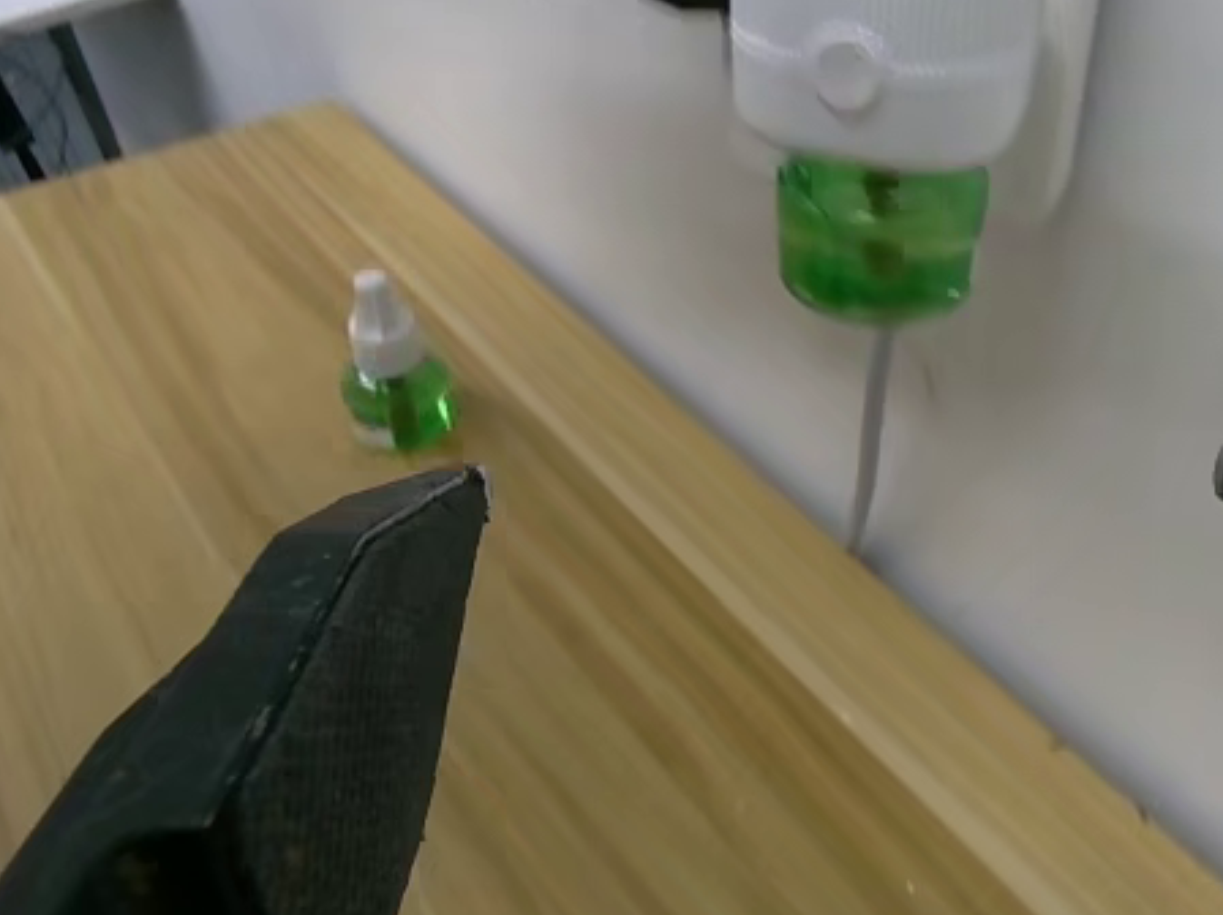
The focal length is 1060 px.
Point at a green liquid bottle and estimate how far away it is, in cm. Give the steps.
Location: (881, 246)
Endpoints: (780, 234), (973, 250)
Apparent size = √((973 − 780)² + (250 − 234)²) = 194 px
Physical size ≈ 4.1 cm
Depth = focal length × physical size ÷ apparent size = 1060 × 4.1 ÷ 194 = 22.4 cm
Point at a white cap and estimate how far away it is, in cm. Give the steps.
Location: (390, 349)
Endpoints: (388, 276), (388, 377)
Apparent size = 377 − 276 = 101 px
Physical size ≈ 4.1 cm
Depth = focal length × physical size ÷ apparent size = 1060 × 4.1 ÷ 101 = 43.0 cm
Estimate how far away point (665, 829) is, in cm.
32.8
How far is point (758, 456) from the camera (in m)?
0.455
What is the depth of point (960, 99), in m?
0.190
